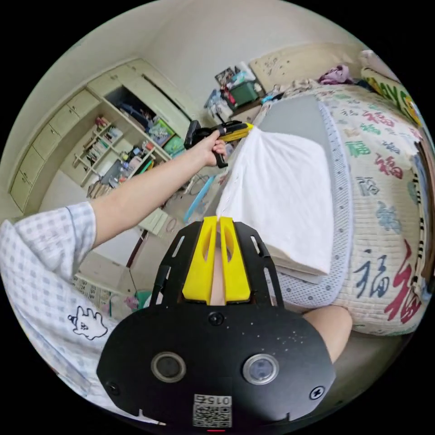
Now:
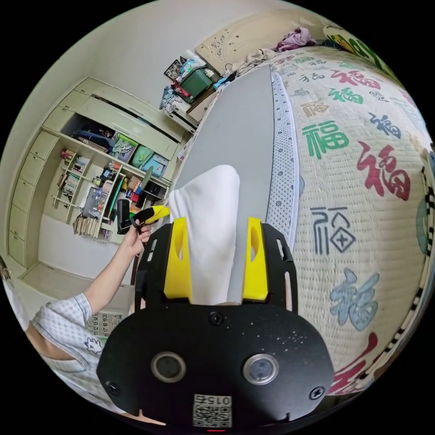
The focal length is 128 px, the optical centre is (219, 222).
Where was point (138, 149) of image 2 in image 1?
[173, 138]
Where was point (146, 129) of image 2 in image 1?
[184, 122]
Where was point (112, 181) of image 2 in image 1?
[141, 159]
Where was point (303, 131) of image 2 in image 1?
[345, 143]
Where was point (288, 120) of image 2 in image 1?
[336, 136]
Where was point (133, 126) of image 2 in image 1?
[174, 116]
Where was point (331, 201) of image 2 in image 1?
[364, 175]
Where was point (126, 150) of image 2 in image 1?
[162, 135]
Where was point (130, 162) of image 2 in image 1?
[163, 147]
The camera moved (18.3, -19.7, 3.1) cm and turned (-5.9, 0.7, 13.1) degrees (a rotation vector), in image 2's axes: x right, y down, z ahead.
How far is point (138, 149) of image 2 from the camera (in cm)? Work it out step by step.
Same point in image 1: (173, 138)
Lens distortion: too large to triangulate
Depth ≈ 157.8 cm
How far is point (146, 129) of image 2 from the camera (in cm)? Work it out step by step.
Same point in image 1: (184, 122)
Lens distortion: too large to triangulate
Depth ≈ 155.9 cm
